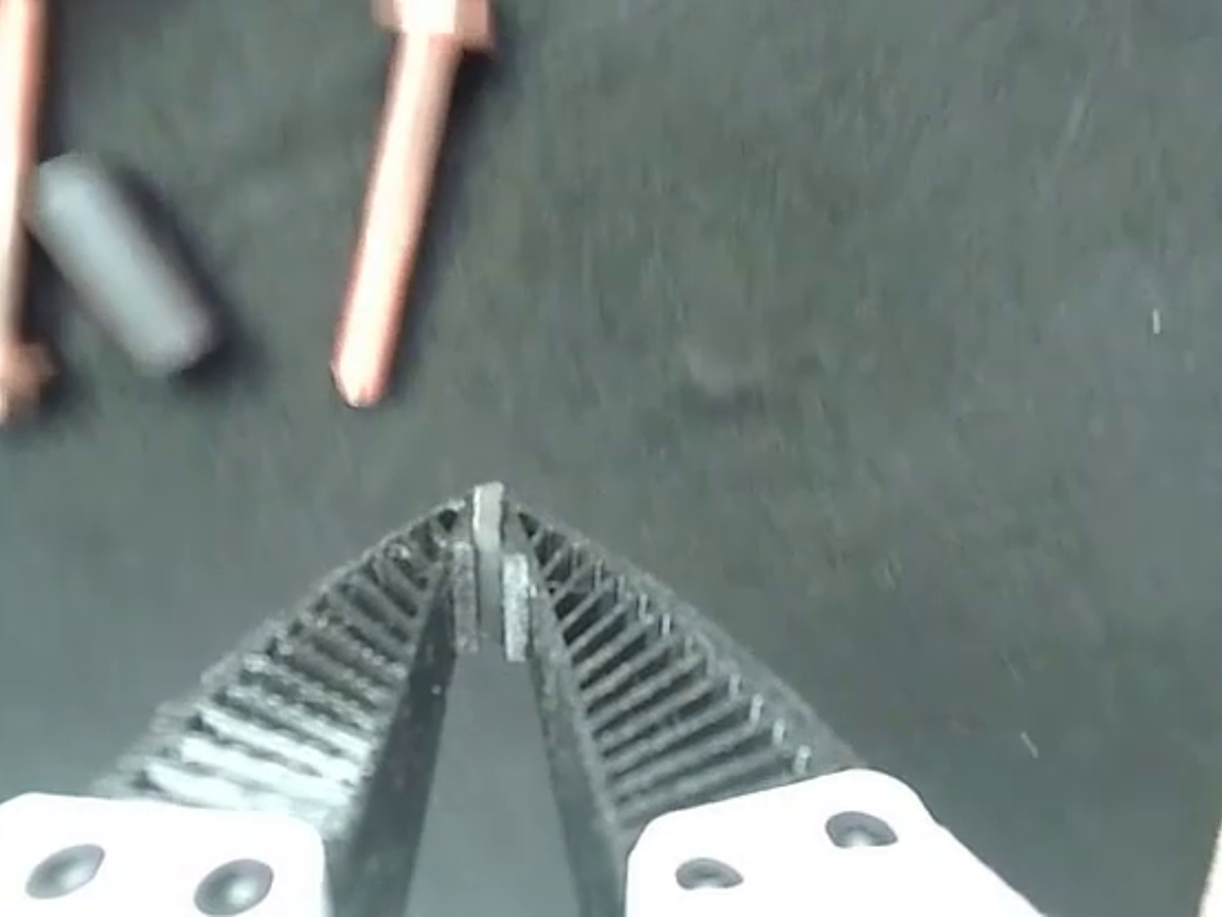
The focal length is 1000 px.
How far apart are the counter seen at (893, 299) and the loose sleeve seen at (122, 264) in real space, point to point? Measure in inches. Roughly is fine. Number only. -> 5
